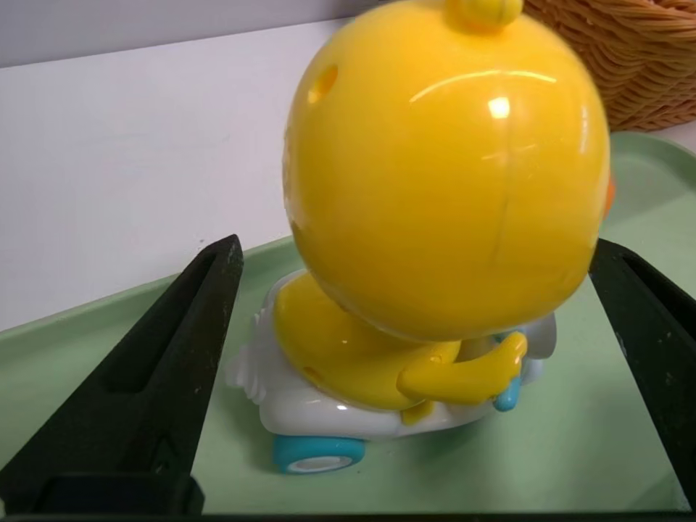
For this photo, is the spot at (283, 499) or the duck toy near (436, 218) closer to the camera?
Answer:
duck toy near (436, 218)
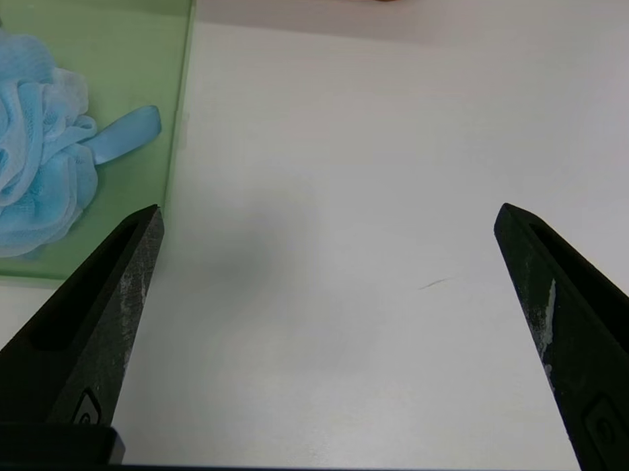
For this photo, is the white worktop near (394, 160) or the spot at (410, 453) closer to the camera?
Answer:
spot at (410, 453)
